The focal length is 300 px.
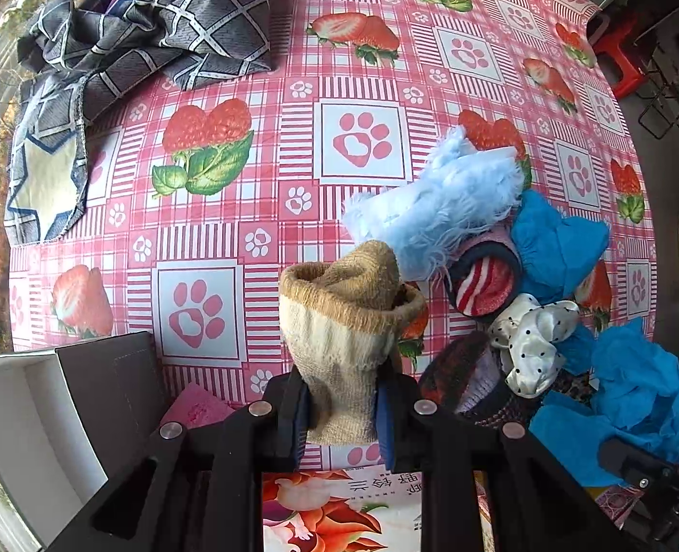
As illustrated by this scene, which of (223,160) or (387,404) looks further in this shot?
(223,160)

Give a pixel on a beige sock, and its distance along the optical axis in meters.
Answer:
(343, 330), 0.085 meters

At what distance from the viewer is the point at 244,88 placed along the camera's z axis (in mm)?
199

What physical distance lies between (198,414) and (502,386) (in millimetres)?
196

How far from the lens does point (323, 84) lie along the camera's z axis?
0.672 ft

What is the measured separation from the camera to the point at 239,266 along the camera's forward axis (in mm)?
194

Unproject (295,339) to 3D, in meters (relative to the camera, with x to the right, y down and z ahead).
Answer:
(-0.014, 0.020, 0.092)

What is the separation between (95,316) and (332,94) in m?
0.27

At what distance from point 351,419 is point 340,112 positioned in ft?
0.68

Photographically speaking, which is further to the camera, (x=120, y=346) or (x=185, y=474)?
(x=120, y=346)

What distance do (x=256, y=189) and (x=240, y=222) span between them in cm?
2.6

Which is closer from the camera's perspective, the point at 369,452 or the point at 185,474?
the point at 185,474

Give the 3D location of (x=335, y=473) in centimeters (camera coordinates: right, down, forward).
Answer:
(-0.3, 14.5, 18.3)

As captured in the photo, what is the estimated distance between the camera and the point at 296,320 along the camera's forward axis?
91mm

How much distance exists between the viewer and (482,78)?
0.724 feet

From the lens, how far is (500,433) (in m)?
0.06

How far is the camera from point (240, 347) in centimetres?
19.2

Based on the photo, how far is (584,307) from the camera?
0.723ft
